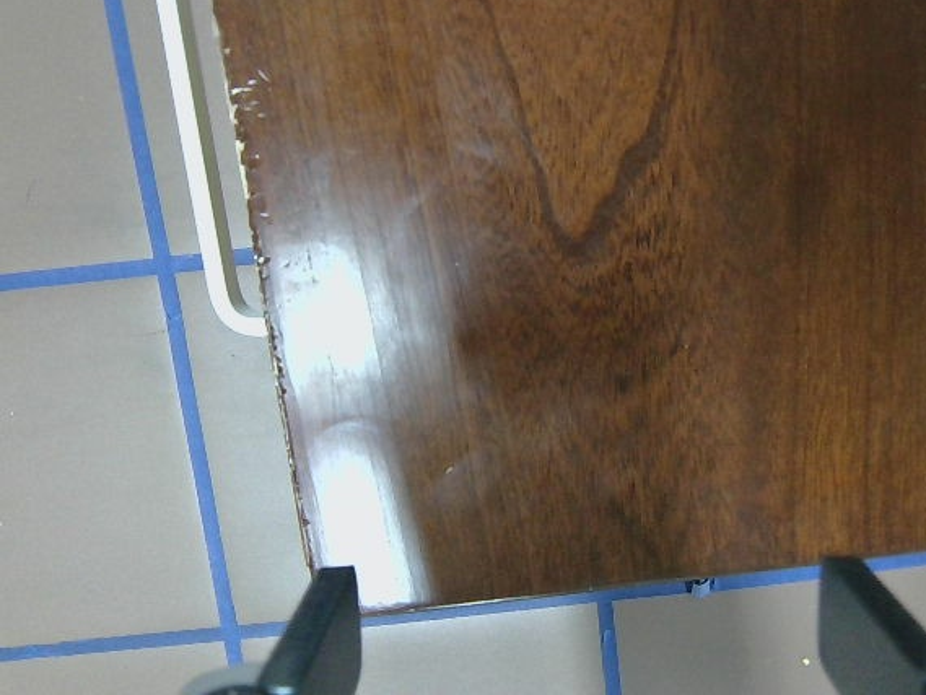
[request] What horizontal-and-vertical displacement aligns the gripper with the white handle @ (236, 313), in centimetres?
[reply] 12.5 cm left, 4.0 cm up.
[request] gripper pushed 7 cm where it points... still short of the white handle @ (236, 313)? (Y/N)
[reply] Y.
